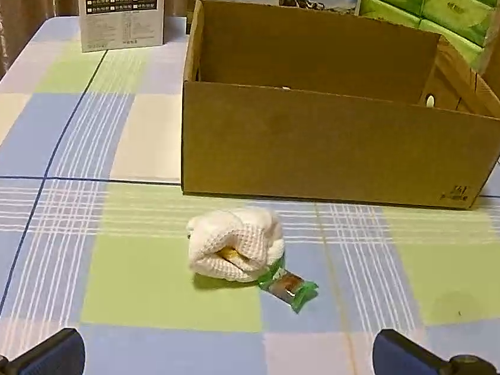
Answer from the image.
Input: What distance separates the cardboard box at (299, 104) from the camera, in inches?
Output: Depth: 14 in.
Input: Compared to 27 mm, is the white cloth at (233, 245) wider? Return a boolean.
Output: True
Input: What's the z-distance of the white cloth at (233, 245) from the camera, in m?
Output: It's roughly 0.36 m from the lens.
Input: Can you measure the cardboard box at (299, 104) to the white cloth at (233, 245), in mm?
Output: It's about 133 mm.
